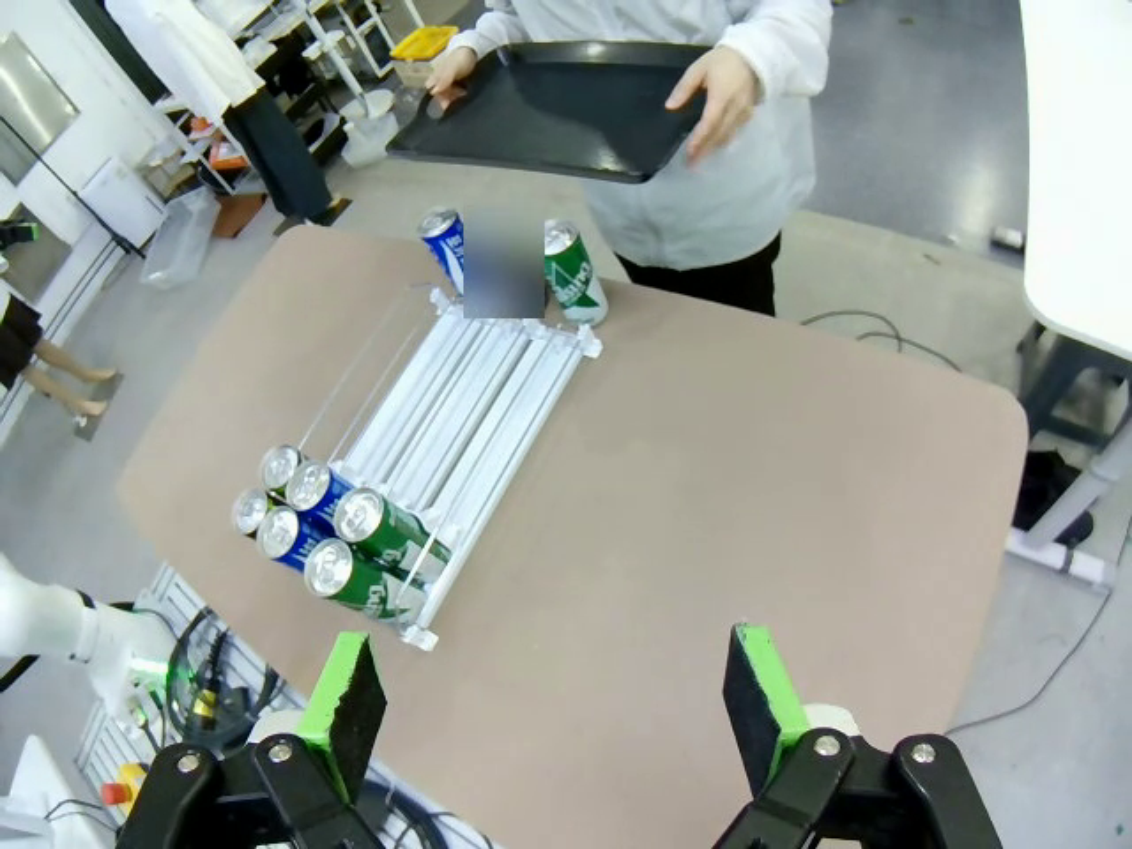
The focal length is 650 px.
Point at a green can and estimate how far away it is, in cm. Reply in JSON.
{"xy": [572, 278], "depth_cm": 66.0}
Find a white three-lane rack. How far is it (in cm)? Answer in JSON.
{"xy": [443, 446], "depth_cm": 71.2}
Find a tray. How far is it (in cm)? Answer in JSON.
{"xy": [563, 107], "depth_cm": 67.2}
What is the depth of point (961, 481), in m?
0.523
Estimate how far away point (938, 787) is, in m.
0.079
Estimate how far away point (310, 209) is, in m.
2.485
